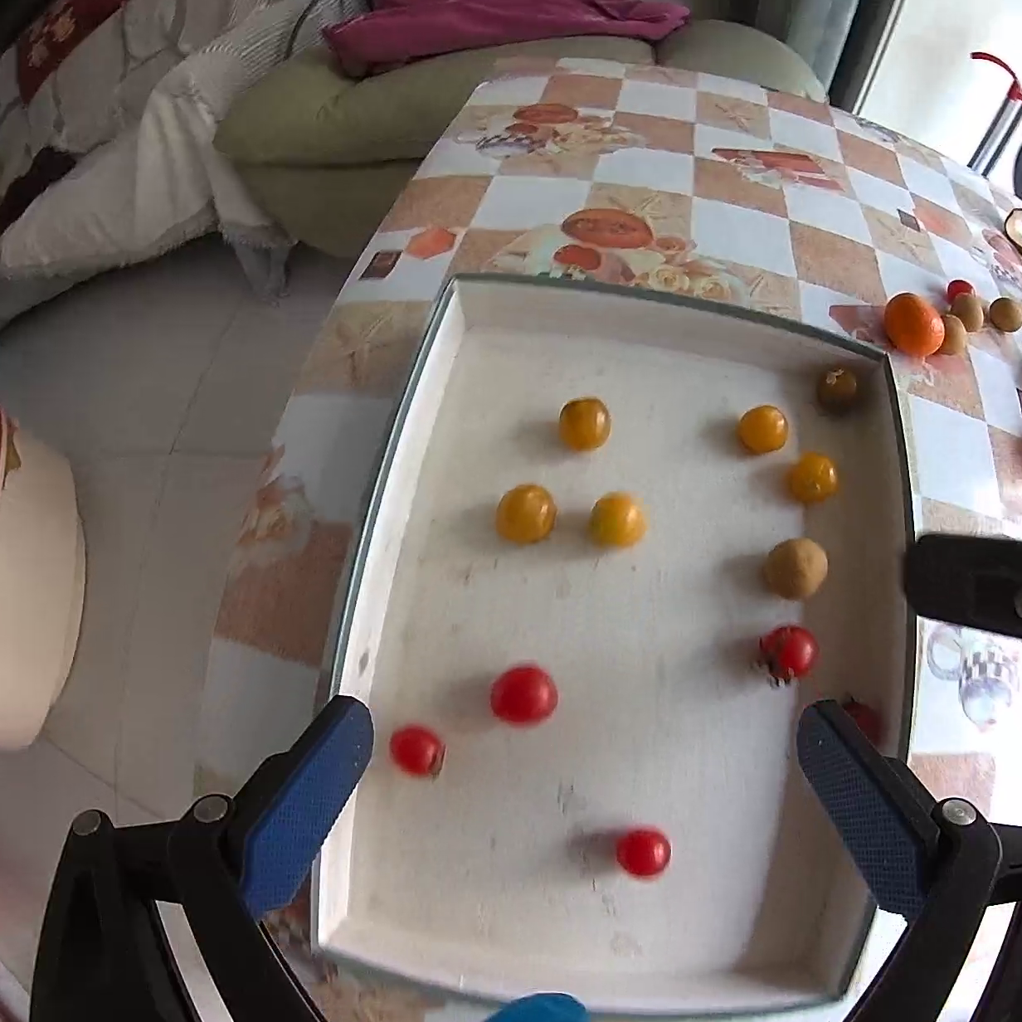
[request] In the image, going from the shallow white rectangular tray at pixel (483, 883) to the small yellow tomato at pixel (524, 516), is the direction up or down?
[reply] up
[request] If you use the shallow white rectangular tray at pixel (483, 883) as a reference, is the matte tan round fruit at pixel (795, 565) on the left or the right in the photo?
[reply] right
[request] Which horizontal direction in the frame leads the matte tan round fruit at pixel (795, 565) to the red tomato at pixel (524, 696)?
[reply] left
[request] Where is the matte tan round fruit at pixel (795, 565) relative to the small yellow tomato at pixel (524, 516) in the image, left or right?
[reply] right
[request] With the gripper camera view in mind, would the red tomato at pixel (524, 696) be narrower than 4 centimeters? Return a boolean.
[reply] true
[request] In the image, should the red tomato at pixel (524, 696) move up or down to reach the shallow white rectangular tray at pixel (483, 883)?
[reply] down
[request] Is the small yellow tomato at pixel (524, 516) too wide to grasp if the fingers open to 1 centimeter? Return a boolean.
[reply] true
